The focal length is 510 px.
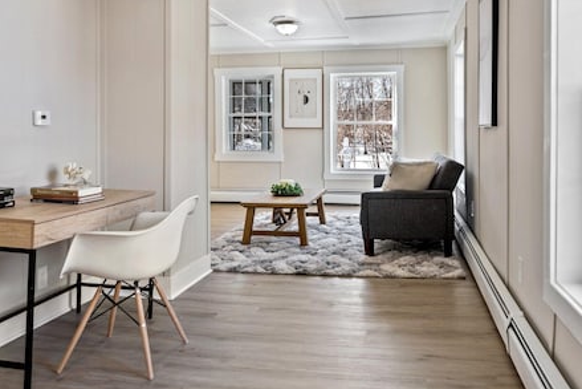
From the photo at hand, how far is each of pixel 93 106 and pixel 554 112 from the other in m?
2.85

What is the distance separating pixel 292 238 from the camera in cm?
535

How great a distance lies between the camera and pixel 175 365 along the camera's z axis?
8.14 feet

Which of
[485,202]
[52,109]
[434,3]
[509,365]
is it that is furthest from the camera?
[434,3]

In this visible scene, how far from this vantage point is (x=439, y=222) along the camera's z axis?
14.6 feet

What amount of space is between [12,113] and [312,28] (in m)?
4.34

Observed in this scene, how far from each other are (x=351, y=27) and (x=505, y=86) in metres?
3.80

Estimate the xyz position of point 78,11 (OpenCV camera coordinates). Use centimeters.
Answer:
(-136, -118, 329)

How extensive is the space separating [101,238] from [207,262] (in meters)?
1.78

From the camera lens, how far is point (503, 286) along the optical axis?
2.82m

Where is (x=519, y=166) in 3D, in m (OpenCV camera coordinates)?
(1.13, -0.14, 2.45)

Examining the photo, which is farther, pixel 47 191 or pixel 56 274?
pixel 56 274

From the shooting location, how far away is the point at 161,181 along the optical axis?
351cm

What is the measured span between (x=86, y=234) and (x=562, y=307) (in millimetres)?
1954

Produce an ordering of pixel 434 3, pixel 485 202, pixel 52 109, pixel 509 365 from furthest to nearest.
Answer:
pixel 434 3 > pixel 485 202 > pixel 52 109 > pixel 509 365

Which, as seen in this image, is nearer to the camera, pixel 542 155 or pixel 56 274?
pixel 542 155

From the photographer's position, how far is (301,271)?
4.12m

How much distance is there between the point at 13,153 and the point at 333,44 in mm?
5513

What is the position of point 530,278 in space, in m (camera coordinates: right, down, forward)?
(1.09, 0.38, 2.27)

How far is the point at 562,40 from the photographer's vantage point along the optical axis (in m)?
1.77

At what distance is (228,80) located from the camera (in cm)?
826

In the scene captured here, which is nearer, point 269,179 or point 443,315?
point 443,315

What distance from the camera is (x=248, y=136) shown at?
27.1 feet
